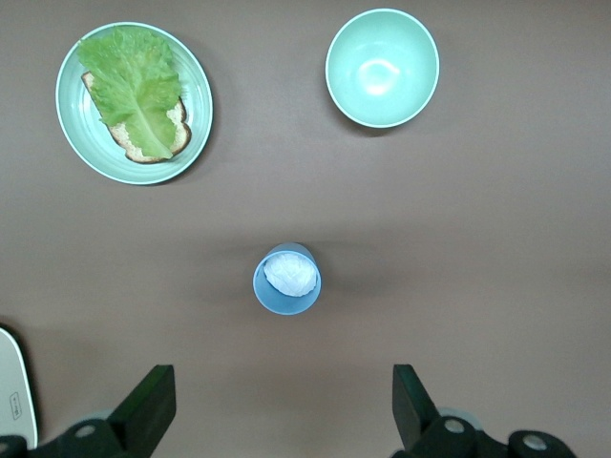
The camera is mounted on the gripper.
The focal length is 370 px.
| pixel (421, 427) z-depth | 11.3 centimeters |
| d(pixel (516, 247), pixel (421, 427)) | 49.6 centimeters |
| depth at pixel (85, 217) | 51.9 centimeters |
| distance pixel (418, 445) to pixel (85, 217) | 55.0 centimeters |
